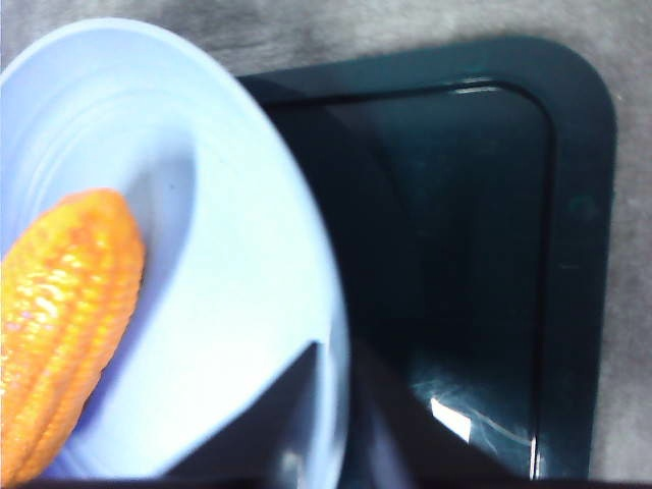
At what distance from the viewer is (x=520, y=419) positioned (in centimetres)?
12.1

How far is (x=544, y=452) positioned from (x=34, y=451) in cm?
18.2

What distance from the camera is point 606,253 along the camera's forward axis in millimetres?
109

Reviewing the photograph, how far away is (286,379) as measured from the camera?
0.096 m

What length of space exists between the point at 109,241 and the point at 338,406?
0.093 m

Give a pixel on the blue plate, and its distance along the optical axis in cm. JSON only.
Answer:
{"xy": [234, 204], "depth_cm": 16.1}

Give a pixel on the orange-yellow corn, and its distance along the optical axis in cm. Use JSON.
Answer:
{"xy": [60, 316], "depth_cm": 15.2}

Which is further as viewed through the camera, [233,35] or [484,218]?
[233,35]

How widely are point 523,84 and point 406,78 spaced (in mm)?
31

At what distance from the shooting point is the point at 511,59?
117mm

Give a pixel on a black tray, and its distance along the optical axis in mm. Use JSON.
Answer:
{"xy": [458, 256], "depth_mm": 127}

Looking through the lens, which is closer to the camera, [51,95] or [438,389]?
[438,389]

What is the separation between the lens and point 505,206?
12.1cm

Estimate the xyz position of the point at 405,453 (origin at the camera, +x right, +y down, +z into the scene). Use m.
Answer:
(0.011, 0.032, 0.070)

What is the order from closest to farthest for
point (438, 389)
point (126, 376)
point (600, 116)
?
1. point (600, 116)
2. point (438, 389)
3. point (126, 376)

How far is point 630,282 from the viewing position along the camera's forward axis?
11.0cm

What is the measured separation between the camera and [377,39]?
0.450 feet

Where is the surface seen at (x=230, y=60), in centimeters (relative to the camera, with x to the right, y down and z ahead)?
(-3.7, -6.5, 16.4)

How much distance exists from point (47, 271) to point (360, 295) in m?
0.100

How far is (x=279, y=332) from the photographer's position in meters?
0.152
